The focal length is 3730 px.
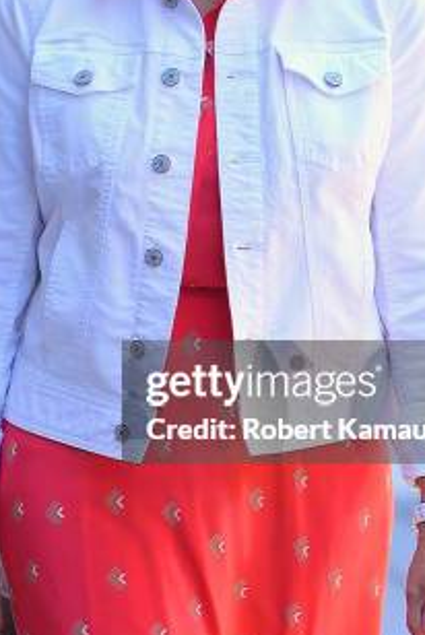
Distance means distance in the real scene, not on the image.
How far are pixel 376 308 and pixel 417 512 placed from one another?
0.77 ft

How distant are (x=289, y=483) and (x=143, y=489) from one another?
0.54ft

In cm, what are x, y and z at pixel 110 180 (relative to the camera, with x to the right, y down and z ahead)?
(-11, -15, 411)

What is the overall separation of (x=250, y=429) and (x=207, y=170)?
29 centimetres

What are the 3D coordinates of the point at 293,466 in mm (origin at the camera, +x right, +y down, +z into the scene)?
(91, 166, 4150)

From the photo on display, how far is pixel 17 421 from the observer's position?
423cm

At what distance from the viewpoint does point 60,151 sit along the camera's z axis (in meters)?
4.16

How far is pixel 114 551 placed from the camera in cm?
408

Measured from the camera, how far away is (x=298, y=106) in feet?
13.5

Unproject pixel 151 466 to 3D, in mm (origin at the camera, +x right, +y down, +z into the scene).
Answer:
(-67, 164, 4111)

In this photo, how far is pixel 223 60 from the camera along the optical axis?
4135 mm

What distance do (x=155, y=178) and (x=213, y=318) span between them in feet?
0.55

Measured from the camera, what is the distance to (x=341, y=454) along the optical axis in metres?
4.20

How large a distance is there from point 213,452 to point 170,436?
0.05m

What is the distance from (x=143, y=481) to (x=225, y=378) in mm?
146

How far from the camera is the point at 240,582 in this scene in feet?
13.6

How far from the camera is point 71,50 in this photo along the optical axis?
165 inches

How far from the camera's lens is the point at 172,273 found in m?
4.07
